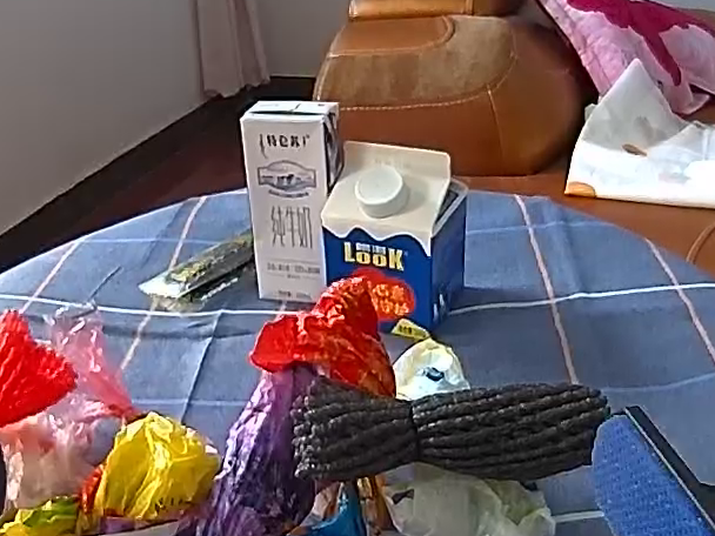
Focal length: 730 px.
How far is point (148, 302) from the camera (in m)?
0.502
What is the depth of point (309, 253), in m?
0.472
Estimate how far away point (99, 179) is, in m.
2.220
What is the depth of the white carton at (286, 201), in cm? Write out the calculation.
Real size ≈ 5.1 cm
Edge pixels: (249, 205), (325, 198)
Size in the image = √((325 - 249)² + (205 - 198)²) = 76 px
Depth = focal length × real size / size in the image = 730 × 5.1 / 76 = 49.0 cm
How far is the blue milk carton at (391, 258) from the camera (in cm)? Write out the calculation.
Real size ≈ 11.1 cm
Edge pixels: (388, 326), (397, 147)
Size in the image = √((397 - 388)² + (326 - 147)²) = 179 px
Depth = focal length × real size / size in the image = 730 × 11.1 / 179 = 45.3 cm
